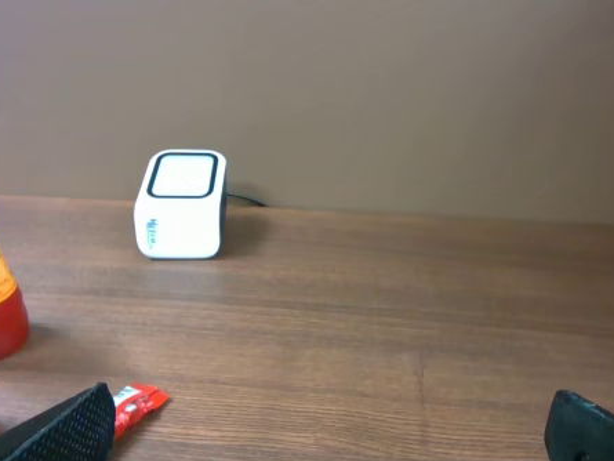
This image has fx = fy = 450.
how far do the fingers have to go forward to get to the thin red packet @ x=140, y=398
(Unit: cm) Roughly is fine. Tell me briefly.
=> 16 centimeters.
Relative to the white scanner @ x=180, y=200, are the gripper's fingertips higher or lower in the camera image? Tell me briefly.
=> The gripper's fingertips are lower in the camera image.
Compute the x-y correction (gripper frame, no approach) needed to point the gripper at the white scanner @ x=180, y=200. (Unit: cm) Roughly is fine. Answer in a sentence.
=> Move 16 centimeters left and 8 centimeters down.
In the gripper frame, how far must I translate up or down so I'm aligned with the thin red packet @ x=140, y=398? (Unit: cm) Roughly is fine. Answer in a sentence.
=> Shift 15 centimeters down.
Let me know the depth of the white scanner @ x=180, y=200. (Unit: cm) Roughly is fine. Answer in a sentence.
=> It's about 48 centimeters away.
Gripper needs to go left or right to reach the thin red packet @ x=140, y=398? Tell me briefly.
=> Hmm, left.
